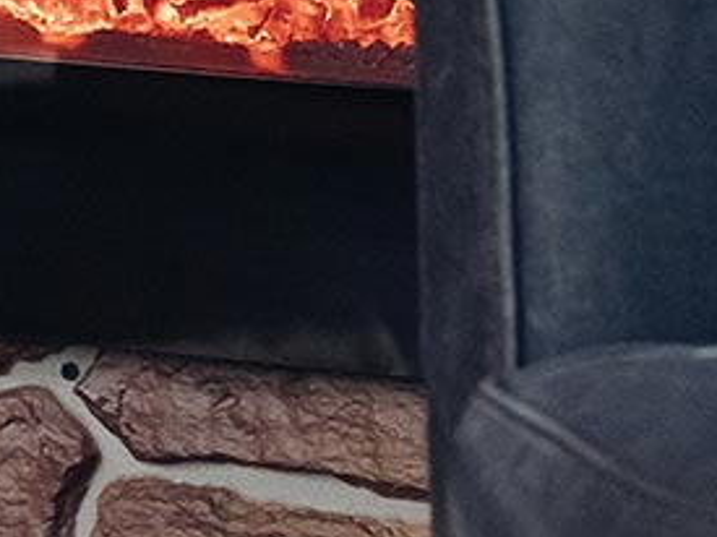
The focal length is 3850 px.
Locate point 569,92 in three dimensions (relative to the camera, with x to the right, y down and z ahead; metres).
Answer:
(0.07, -0.06, 1.31)

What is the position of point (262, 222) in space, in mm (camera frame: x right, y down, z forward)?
(-45, -21, 1800)

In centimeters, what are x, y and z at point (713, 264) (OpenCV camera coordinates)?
(12, 0, 132)

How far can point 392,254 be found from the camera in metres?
1.78

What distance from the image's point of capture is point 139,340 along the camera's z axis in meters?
1.84

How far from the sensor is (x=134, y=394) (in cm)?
188

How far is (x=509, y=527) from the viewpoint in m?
1.18

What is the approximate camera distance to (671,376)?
121 cm

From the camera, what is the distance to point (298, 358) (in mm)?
1812

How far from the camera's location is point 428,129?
1.34 m

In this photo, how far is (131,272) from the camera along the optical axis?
1.83 metres

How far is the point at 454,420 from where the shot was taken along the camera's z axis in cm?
131

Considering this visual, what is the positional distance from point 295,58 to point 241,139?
0.16ft
